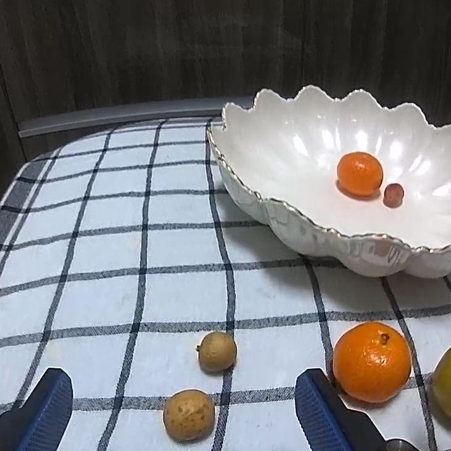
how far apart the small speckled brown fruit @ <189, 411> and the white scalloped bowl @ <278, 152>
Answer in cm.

29.4 cm

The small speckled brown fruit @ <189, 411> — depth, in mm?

177 mm

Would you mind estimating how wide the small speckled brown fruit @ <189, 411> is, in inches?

1.0 in

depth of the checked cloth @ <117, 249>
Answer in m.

0.300 m

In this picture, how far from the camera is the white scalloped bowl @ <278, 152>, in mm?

374 mm

